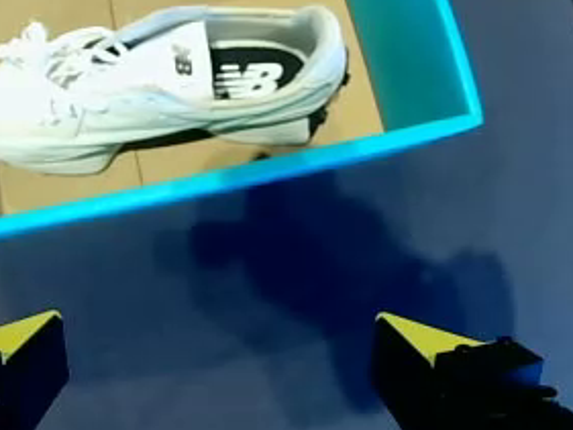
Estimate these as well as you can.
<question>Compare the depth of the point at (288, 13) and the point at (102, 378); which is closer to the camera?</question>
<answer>The point at (288, 13), by the look of it.</answer>
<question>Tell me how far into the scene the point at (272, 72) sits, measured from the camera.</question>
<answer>I'd estimate 30.3 centimetres.</answer>
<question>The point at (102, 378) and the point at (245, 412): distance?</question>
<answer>The distance is about 13.0 centimetres.</answer>
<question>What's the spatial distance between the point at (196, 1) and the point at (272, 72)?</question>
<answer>They're about 10.9 centimetres apart.</answer>
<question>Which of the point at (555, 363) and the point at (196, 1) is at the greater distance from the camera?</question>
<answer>The farther one is the point at (555, 363).</answer>
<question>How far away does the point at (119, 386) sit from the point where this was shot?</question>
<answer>Looks like 33.9 centimetres.</answer>
